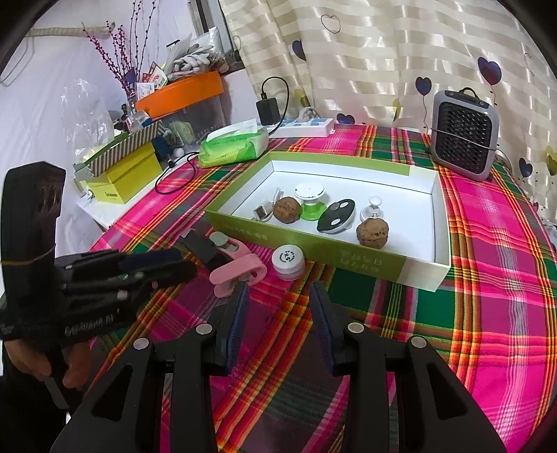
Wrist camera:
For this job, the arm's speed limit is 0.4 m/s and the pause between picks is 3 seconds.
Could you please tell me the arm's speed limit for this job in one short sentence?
The arm's speed limit is 0.4 m/s.
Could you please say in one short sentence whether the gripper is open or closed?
The gripper is open.
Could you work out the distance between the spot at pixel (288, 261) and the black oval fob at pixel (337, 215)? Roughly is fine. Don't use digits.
Sixty-nine millimetres.
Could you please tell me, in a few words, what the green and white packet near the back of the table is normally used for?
Holding tissues or wipes
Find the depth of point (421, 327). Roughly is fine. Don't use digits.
One hundred twenty-two millimetres.
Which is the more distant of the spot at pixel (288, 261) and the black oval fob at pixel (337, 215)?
The black oval fob.
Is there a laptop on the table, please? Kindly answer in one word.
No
